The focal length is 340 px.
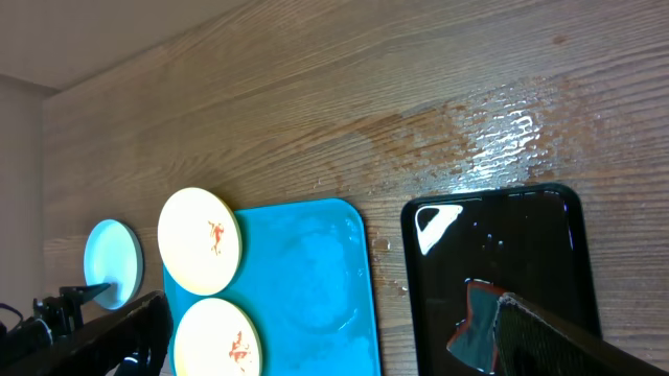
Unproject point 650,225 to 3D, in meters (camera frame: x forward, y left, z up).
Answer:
(0.343, -0.326, -0.040)

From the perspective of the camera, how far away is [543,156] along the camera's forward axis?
389mm

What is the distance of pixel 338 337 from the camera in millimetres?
489

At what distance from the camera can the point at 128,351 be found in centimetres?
7.7

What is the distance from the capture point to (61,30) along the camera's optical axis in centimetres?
65.4

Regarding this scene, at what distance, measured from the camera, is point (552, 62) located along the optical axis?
389 mm

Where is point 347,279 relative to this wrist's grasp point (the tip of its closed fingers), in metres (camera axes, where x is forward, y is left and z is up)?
(0.392, -0.023, -0.099)

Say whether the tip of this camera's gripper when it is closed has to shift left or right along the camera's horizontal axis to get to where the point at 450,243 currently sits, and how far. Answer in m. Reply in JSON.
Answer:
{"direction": "right", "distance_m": 0.149}

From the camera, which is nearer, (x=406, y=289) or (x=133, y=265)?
(x=406, y=289)

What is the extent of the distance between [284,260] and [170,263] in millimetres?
243

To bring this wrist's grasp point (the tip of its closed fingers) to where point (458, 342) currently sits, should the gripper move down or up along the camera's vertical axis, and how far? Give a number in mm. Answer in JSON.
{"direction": "down", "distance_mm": 149}

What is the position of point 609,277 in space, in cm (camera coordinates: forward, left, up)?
(35.5, -29.5, -9.7)

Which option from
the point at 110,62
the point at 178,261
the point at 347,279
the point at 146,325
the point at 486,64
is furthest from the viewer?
the point at 110,62

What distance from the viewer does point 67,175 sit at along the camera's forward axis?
2.781ft

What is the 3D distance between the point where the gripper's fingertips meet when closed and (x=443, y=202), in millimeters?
365

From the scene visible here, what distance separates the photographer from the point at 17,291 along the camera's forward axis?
861 millimetres

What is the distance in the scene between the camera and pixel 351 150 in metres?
0.499

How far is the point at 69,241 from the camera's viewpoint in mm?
829

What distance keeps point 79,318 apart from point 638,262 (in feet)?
2.779

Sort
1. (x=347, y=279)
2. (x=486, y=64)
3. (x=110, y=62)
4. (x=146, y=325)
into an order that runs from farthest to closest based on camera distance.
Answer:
(x=110, y=62), (x=347, y=279), (x=486, y=64), (x=146, y=325)

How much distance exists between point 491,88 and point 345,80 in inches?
8.00

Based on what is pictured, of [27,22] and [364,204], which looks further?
[27,22]

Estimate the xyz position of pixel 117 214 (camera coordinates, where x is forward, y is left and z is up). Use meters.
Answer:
(0.745, 0.473, -0.063)

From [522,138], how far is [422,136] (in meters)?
0.117

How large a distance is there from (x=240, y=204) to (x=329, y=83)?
253 mm

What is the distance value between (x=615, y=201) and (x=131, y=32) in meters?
0.838
